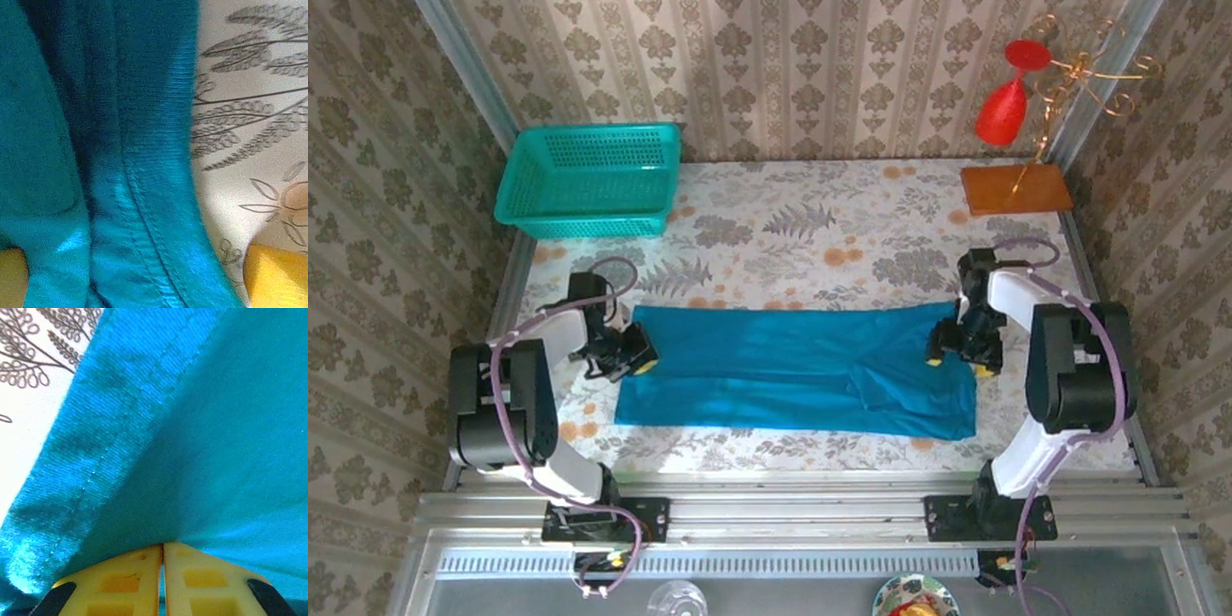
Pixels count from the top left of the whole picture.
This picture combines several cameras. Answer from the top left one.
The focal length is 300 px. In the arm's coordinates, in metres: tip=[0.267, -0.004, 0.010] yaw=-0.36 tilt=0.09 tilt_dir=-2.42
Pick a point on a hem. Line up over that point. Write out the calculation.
Hem: at (149, 194)
Where the gripper would land: (135, 261)
Gap right in the image: about 0.003 m
Gap up in the image: about 0.028 m
Image right, in the arm's axes = (cos(yaw), sin(yaw)) = (cos(-0.36), sin(-0.36)) = (0.936, -0.352)
Image up, in the arm's axes = (-sin(yaw), cos(yaw)) = (0.352, 0.936)
Move = gap right * image right + gap up * image up = 0.003 * (0.936, -0.352) + 0.028 * (0.352, 0.936) = (0.013, 0.025) m
Goal = tip + move = (0.267, -0.004) + (0.013, 0.025) = (0.280, 0.021) m
Length of the move = sqrt(0.013^2 + 0.025^2) = 0.028 m
Lined up before the move (within 0.02 m)? 0.028 >= 0.02, so no
